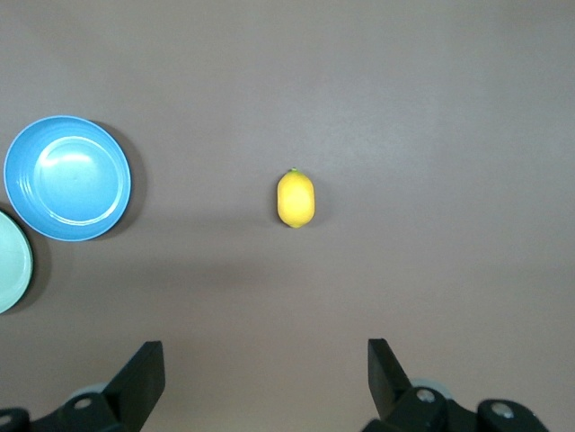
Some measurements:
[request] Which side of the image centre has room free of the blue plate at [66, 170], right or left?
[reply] right
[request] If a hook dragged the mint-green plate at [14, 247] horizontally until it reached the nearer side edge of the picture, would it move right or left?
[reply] left
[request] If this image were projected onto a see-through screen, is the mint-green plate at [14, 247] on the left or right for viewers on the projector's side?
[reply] left
